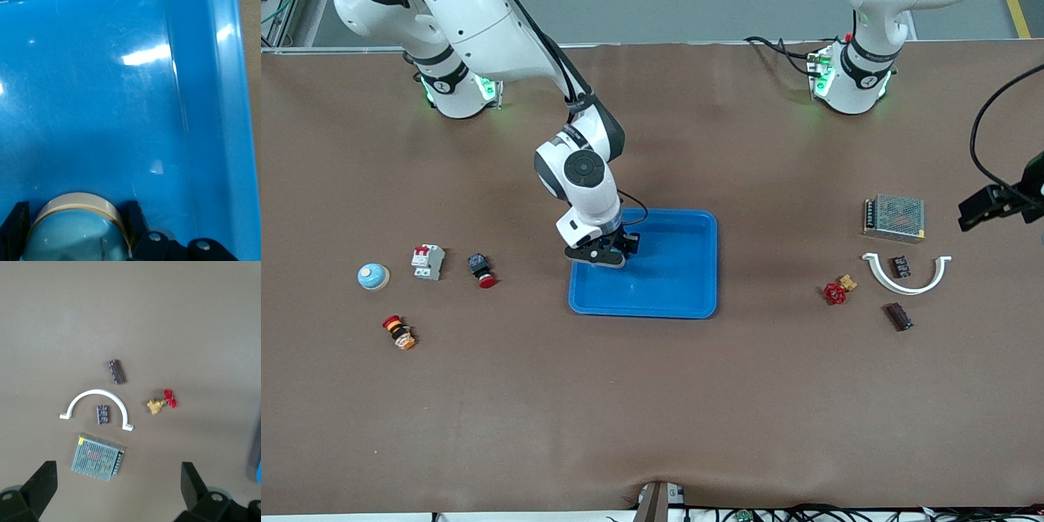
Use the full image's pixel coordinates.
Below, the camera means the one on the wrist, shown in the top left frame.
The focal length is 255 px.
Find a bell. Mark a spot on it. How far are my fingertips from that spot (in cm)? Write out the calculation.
Where the fingertips would meet: pixel (77, 212), depth ≈ 16.4 cm
Bell: pixel (79, 229), depth ≈ 12.5 cm
Ahead = object depth - fingertip depth = 12.5 - 16.4 = -3.9 cm
Right of the fingertips ≈ 0.4 cm
Down from the fingertips ≈ -0.5 cm
Distance = sqrt(ahead^2 + right^2 + down^2) = sqrt((-3.9)^2 + 0.4^2 + (-0.5)^2) = 4.0 cm
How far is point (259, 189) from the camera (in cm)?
14.9
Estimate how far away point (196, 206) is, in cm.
14.5
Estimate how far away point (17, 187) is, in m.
0.15
